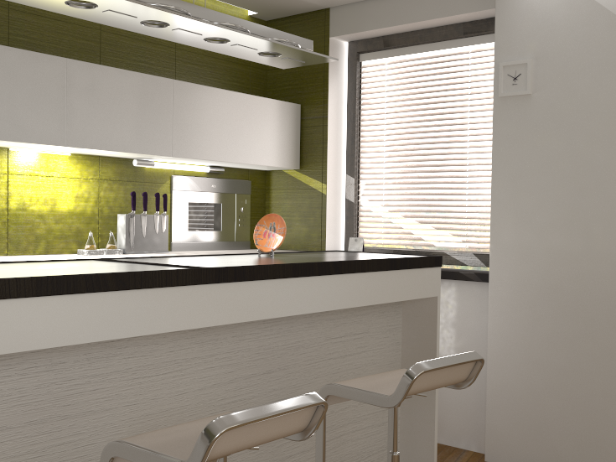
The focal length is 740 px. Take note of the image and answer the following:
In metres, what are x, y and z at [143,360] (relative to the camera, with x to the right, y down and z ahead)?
(-0.55, 0.43, 2.53)

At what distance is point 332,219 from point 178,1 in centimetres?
241

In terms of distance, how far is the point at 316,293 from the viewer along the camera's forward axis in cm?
288

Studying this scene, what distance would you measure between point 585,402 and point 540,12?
1.99 m

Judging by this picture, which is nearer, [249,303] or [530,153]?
[249,303]

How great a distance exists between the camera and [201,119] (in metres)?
4.36

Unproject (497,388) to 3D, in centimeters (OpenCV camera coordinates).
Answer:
(102, 85, 393)

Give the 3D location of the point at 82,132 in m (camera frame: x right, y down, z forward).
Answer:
(-1.12, -0.49, 3.78)

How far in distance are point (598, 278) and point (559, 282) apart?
0.67ft

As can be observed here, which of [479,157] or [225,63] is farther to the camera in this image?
[225,63]

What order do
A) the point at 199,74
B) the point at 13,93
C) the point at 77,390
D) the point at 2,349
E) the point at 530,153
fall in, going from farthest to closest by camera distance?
1. the point at 199,74
2. the point at 530,153
3. the point at 13,93
4. the point at 77,390
5. the point at 2,349

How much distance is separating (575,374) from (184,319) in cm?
218

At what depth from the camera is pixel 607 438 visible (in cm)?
353

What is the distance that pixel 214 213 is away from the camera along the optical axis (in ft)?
16.0

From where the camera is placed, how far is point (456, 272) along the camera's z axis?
4160 millimetres

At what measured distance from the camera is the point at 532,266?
3796 millimetres

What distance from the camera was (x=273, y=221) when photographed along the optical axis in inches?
134

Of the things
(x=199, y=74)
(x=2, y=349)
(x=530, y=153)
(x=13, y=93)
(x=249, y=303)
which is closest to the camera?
(x=2, y=349)

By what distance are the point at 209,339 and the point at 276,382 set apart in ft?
1.38

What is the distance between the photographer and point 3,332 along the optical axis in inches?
77.1

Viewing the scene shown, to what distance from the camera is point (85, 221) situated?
419cm

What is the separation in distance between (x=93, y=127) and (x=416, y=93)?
6.42 feet

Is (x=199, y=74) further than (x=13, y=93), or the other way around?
(x=199, y=74)
